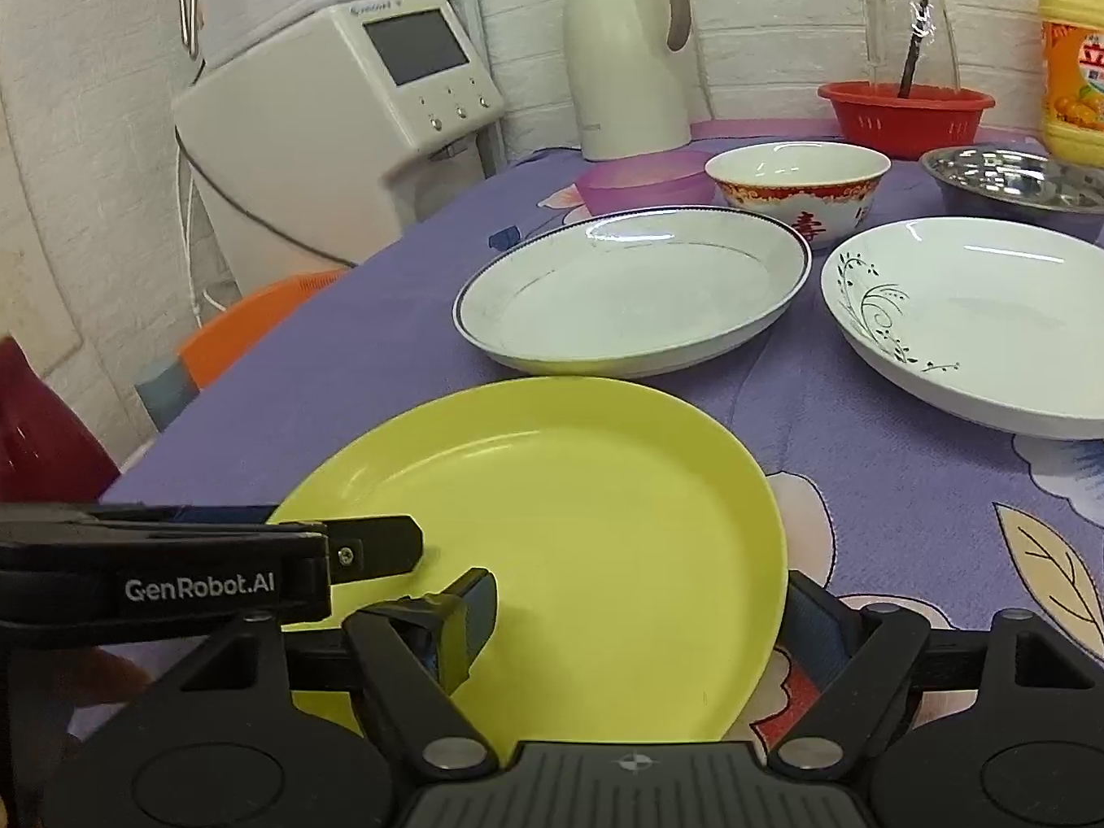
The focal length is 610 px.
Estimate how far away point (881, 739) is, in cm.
6.2
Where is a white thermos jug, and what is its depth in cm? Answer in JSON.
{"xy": [621, 30], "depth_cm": 54.7}
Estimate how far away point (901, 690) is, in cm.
7.0
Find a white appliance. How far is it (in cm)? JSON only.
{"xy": [332, 137], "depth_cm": 60.0}
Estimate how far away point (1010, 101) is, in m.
0.55
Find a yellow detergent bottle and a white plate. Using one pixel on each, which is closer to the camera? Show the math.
Yellow detergent bottle: pixel (1086, 103), depth ≈ 43.7 cm
White plate: pixel (634, 294), depth ≈ 31.8 cm
Comparison: 31.8 < 43.7
Answer: white plate
